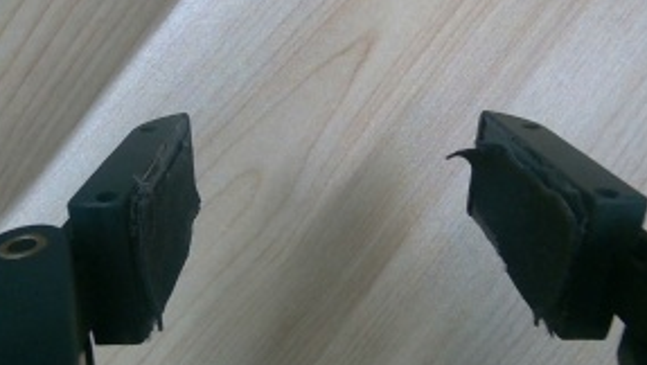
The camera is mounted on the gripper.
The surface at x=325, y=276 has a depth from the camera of 134mm.
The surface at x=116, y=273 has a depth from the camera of 73mm.
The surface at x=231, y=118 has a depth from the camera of 134mm.
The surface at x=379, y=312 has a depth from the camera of 134mm.
